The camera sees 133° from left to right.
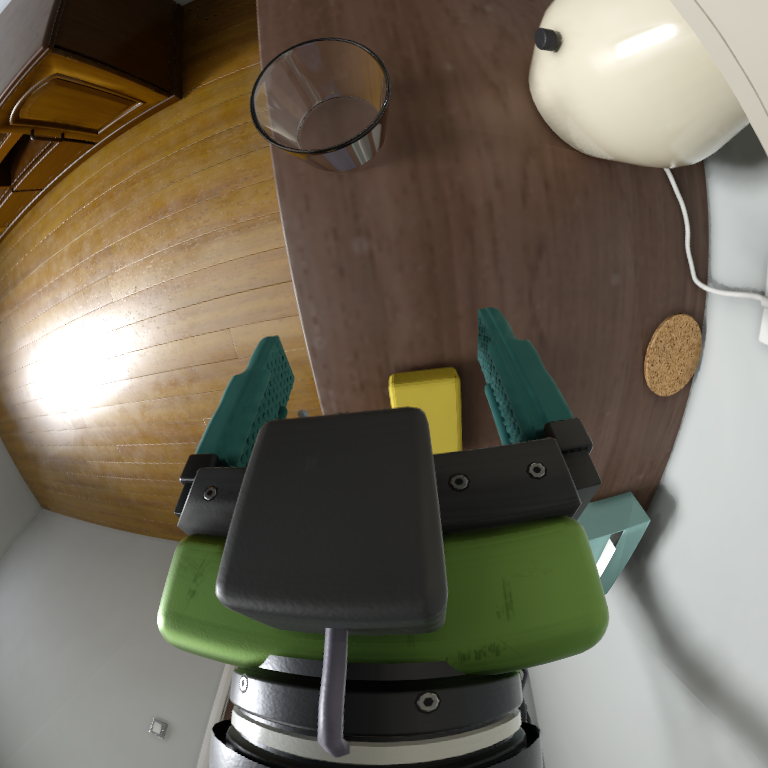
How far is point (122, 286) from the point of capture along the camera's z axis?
103.3 centimetres

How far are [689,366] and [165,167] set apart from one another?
151.4 centimetres

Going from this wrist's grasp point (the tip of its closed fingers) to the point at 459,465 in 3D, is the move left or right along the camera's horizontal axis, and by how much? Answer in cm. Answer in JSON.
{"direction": "right", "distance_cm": 1.9}

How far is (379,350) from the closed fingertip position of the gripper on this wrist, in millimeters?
130

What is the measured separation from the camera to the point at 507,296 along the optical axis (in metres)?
0.26

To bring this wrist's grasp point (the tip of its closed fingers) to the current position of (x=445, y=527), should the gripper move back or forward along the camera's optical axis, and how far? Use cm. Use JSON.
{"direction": "back", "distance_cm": 9.7}

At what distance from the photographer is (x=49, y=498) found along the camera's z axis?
179.4cm

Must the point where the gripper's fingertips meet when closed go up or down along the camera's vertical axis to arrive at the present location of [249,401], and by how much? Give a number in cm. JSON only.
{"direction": "down", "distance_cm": 2.5}

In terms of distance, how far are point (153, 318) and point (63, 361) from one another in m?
0.83

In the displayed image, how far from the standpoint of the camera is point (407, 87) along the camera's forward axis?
0.619ft

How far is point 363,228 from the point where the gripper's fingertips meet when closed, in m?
0.14

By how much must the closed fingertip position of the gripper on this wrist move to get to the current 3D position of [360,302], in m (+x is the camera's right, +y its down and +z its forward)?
(-0.018, -0.049, 0.112)

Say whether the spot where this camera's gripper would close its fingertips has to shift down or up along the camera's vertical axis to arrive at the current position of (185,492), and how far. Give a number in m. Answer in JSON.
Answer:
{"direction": "down", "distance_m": 0.053}

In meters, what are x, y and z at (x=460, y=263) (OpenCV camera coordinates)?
(0.062, -0.098, 0.252)

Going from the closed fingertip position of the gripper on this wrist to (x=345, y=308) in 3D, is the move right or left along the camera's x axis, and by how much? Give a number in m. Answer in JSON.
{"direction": "left", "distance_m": 0.030}

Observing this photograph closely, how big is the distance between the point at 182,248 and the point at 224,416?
3.984 ft

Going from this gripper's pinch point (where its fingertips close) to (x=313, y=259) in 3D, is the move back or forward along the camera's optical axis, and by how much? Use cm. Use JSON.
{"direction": "forward", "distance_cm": 9.7}

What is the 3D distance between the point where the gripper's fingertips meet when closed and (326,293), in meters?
0.13

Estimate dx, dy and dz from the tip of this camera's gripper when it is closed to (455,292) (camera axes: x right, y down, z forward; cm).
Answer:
(6.1, -5.7, 10.5)

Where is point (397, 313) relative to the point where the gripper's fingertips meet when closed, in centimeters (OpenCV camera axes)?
(1.3, -4.0, 11.5)
